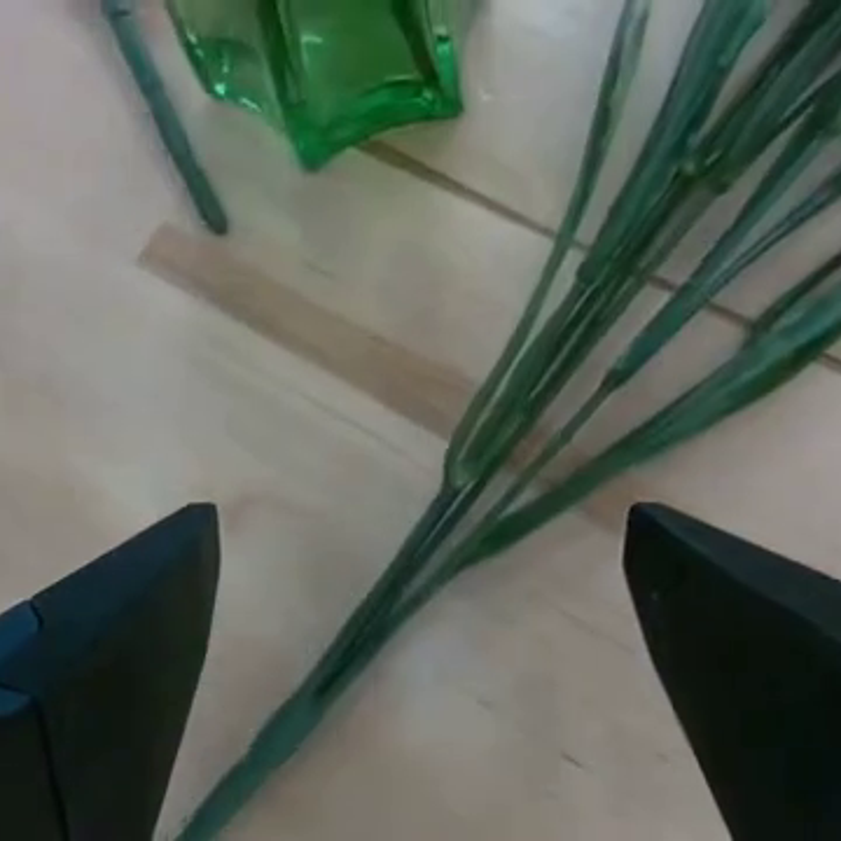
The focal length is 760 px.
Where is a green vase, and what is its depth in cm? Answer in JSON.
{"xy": [339, 66], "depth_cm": 14.7}
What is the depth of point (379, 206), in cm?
15.4
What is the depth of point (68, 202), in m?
0.170
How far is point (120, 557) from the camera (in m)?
0.086
